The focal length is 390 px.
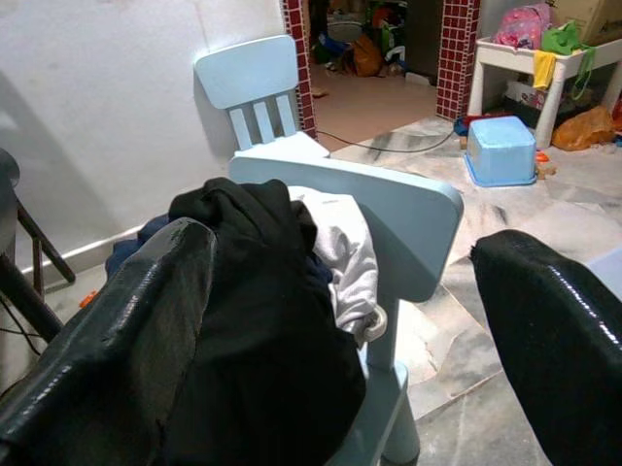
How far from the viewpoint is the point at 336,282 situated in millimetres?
458

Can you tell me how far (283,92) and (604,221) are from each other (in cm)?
124.1

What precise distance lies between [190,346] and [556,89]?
77.33 inches

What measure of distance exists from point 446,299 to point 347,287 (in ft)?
2.745

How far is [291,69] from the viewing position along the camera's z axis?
4.708 feet

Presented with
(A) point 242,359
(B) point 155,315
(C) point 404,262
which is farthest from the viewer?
(C) point 404,262

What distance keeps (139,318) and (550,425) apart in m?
0.077

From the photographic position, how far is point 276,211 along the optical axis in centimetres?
35.3

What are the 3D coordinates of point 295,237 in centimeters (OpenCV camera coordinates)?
(-1.1, 0.8, 34.0)

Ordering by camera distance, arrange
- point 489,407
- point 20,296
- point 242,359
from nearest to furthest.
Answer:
1. point 242,359
2. point 20,296
3. point 489,407

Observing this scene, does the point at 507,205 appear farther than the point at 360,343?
Yes

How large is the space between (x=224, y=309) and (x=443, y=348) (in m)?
0.886

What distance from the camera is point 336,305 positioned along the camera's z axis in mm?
423

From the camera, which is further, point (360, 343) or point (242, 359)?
point (360, 343)

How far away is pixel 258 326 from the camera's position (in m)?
0.302

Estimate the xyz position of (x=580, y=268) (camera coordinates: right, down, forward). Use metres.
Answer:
(0.052, 0.008, 0.073)

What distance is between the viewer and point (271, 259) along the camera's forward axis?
0.319 metres

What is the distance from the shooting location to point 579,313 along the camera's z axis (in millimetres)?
65

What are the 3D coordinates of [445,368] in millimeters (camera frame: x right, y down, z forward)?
(351, 358, 992)

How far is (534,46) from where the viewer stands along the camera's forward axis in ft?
5.431

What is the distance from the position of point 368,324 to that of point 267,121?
3.960 ft

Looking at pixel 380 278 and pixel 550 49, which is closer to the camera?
pixel 380 278

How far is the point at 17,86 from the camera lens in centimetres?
116.2
